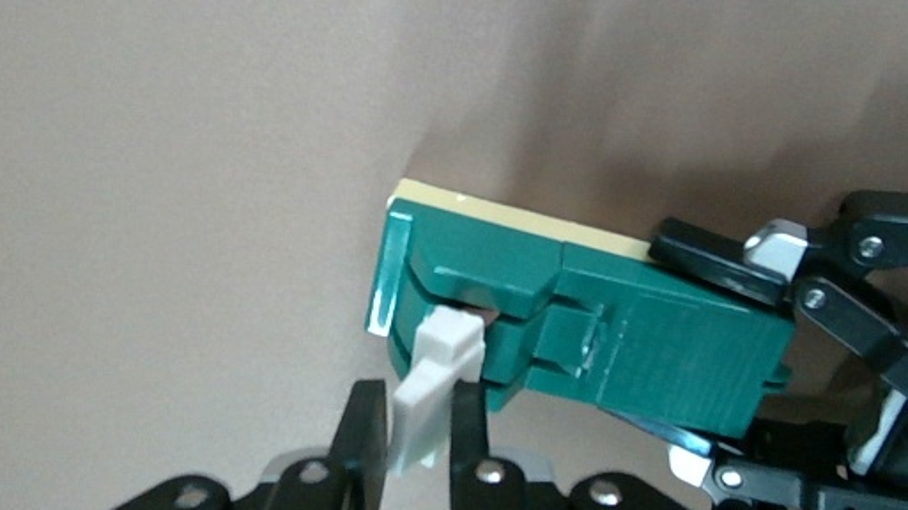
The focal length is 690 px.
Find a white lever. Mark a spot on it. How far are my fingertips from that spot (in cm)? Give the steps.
Where the fingertips would meet: at (414, 429), depth ≈ 16.4 cm
White lever: at (434, 390), depth ≈ 15.4 cm
Forward = object depth - fingertip depth = 15.4 - 16.4 = -1.0 cm
Right of the fingertips ≈ 0.5 cm
Down from the fingertips ≈ -1.2 cm
Distance = √(forward² + right² + down²) = √((-1.0)² + 0.5² + (-1.2)²) = 1.6 cm
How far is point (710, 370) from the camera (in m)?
0.192
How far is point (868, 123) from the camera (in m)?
0.194
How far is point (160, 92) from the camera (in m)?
0.217
